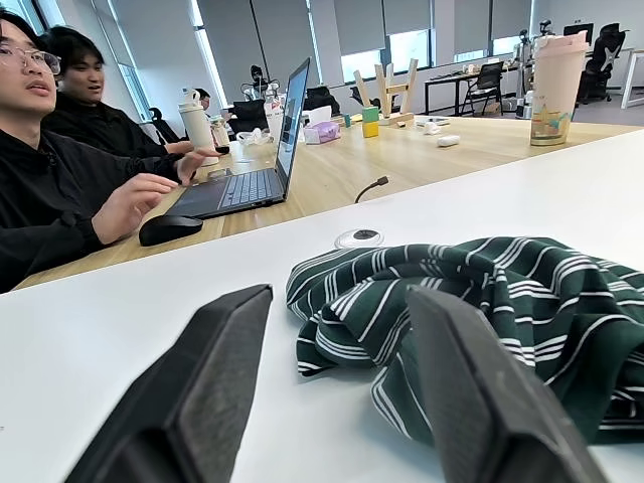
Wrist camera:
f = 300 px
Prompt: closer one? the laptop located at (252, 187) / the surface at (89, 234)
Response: the surface at (89, 234)

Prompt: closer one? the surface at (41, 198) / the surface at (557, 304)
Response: the surface at (557, 304)

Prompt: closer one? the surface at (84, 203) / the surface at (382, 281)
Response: the surface at (382, 281)

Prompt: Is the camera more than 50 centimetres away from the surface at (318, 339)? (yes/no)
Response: no

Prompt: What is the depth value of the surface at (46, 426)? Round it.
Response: 20 centimetres

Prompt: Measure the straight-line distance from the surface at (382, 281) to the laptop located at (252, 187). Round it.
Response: 53 centimetres

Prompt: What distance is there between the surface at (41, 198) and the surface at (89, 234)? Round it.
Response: 24 centimetres

